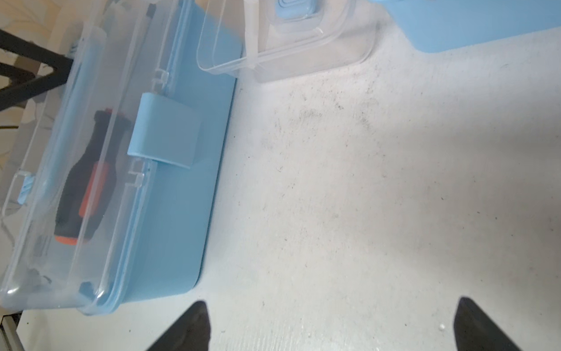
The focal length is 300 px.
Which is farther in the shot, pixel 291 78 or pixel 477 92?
pixel 291 78

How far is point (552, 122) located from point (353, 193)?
116mm

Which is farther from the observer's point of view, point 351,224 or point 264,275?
point 264,275

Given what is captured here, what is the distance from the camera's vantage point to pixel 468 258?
150 mm

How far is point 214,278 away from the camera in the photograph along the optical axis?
276mm

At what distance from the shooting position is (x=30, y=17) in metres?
0.599

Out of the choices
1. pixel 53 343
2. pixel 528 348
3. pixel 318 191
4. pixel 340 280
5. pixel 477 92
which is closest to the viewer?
pixel 528 348

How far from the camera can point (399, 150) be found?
185mm

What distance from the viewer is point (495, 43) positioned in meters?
0.156

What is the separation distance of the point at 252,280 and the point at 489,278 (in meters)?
0.166

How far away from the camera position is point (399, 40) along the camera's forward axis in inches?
7.80

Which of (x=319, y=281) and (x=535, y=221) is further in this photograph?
(x=319, y=281)

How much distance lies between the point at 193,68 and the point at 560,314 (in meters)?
0.297

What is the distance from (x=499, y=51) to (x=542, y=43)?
2.0 cm

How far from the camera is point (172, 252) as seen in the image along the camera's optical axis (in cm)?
26.8

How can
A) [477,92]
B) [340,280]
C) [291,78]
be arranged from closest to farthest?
[477,92] → [340,280] → [291,78]

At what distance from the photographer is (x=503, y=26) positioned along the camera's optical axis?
0.144m

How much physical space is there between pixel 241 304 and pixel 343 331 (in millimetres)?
92

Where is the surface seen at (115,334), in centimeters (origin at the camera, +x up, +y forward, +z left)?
(-16.0, 36.7, 17.6)

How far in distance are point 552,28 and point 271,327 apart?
0.813 ft

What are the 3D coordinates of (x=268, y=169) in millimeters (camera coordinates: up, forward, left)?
(5, 259, 8)

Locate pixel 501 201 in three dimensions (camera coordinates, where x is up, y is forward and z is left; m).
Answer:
(-0.013, 0.143, -0.116)

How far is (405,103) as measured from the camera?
18.7 cm
